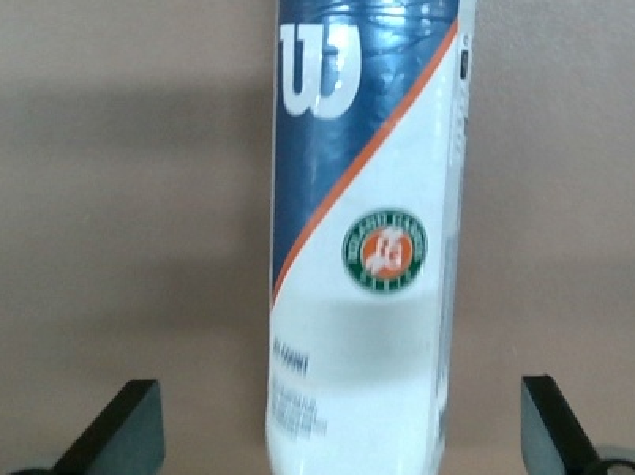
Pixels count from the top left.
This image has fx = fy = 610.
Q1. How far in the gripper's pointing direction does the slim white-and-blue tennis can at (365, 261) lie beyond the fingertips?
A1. 4.0 cm

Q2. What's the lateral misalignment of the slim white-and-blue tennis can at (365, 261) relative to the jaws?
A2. right: 0.6 cm

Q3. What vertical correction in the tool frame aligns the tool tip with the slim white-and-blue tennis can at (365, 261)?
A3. up: 2.4 cm

